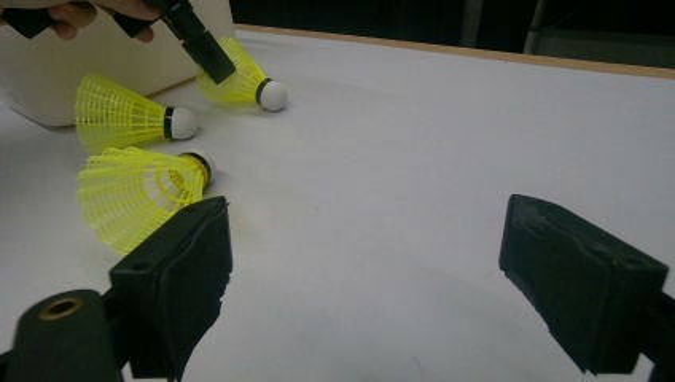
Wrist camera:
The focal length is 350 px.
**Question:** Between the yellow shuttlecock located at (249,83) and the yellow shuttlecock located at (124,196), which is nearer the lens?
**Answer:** the yellow shuttlecock located at (124,196)

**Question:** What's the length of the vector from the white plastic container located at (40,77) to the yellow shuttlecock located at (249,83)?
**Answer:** about 6.9 inches

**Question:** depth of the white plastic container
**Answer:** about 11.6 inches

